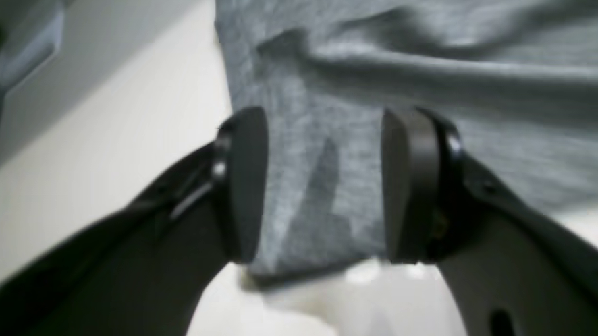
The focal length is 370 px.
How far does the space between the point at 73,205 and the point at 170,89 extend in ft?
0.490

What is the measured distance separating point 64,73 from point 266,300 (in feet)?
1.258

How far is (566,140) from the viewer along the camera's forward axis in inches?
5.23

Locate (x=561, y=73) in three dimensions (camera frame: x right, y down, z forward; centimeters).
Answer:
(10.7, -3.8, 13.9)

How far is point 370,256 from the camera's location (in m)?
0.172

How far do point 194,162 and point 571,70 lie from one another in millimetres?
147

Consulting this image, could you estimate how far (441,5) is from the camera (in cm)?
17.8

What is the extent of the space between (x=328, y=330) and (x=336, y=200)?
62 millimetres

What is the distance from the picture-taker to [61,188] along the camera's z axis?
1.233 feet

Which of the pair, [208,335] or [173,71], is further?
[173,71]

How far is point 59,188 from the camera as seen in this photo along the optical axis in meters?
0.380

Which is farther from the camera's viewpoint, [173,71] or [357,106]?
[173,71]

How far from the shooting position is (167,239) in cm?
7.6

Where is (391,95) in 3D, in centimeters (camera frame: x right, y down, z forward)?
(4.8, -3.7, 18.4)

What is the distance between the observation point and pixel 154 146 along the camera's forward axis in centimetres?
29.9

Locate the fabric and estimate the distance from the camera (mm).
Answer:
(503, 13), 158 mm

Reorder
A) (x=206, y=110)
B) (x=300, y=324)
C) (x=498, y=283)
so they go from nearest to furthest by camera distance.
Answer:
(x=498, y=283), (x=300, y=324), (x=206, y=110)

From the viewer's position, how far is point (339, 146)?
7.72 inches
